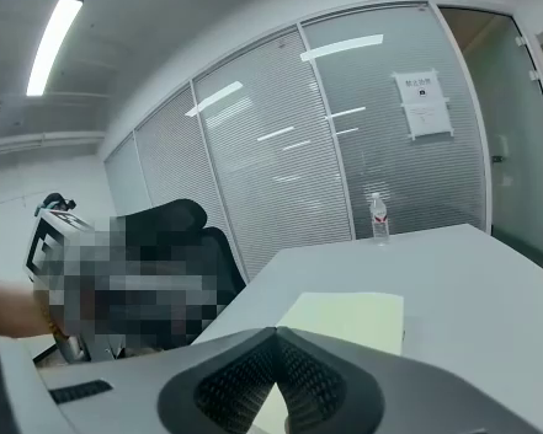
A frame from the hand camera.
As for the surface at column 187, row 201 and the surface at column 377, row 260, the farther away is the surface at column 187, row 201.
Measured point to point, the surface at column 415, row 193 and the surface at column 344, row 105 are 77 cm apart.
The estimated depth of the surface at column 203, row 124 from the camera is 158 cm.
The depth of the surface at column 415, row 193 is 108 cm.
